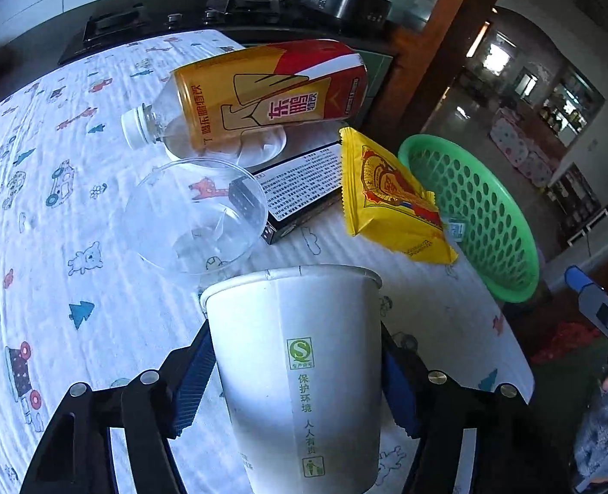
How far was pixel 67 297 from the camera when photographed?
4.26 inches

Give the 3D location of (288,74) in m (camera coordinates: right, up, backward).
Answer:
(-0.009, 0.114, -0.149)

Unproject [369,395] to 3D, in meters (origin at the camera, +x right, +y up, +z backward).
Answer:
(0.024, -0.052, -0.082)

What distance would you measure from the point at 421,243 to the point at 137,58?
46.6 cm

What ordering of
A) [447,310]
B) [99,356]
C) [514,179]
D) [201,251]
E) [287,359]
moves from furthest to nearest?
1. [514,179]
2. [447,310]
3. [201,251]
4. [99,356]
5. [287,359]

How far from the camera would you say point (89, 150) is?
6.56 inches

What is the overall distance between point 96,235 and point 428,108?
1317mm

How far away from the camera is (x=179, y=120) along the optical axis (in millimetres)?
139

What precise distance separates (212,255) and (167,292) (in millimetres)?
34

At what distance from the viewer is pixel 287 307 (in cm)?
7.9

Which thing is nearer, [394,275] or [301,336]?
[301,336]

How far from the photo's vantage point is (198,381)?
83mm

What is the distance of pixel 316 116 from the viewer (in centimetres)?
18.9

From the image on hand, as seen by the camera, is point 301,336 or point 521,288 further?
point 521,288

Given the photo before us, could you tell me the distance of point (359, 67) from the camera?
0.539 ft

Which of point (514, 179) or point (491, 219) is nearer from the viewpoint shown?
point (491, 219)

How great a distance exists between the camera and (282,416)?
0.072 metres

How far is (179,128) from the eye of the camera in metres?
0.144

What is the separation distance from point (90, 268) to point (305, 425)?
146 millimetres

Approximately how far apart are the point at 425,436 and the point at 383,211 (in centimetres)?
11.7

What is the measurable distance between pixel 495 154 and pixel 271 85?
362.8 cm

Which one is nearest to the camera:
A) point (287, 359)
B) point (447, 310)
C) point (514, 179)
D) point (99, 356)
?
point (287, 359)

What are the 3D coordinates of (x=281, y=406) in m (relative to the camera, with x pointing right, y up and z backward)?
(-0.007, -0.050, -0.073)
